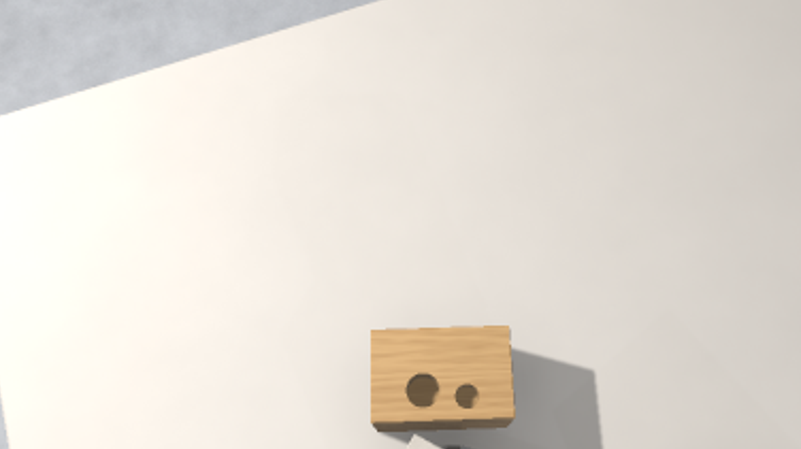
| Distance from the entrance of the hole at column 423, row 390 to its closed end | 1.6cm |
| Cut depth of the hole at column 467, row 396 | 1.1cm |
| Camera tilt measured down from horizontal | 70° |
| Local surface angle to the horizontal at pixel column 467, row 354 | 0° |
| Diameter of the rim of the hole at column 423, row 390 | 1.9cm |
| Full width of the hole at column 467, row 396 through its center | 1.3cm |
